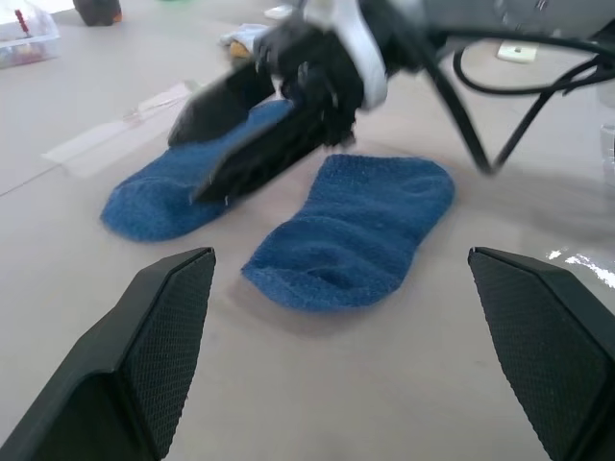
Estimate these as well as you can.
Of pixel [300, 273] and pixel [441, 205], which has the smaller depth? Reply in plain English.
Looks like pixel [300, 273].
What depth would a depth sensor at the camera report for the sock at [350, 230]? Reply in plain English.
Roughly 22.1 cm.
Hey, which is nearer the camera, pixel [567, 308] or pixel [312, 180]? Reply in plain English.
Pretty sure it's pixel [567, 308].
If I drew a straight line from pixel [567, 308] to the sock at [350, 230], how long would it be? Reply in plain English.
About 15.8 cm apart.
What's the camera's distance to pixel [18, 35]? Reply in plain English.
About 52.6 cm.
